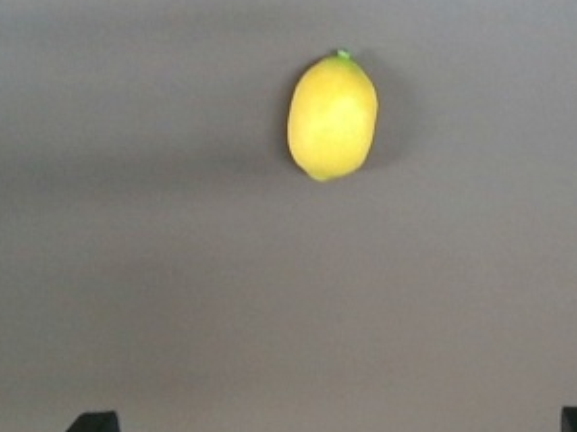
Question: If I'm looking through this camera, how far away is point [226, 315]? Reply in plain English.
Answer: About 625 millimeters from the camera.

Question: how far is point [321, 236] from point [211, 118] in real life
Reply in plain English.
Answer: Straight line: 124 millimeters.

Question: From this vantage point, how far off is point [101, 230]? Reply in plain English.
Answer: Close to 609 millimeters.

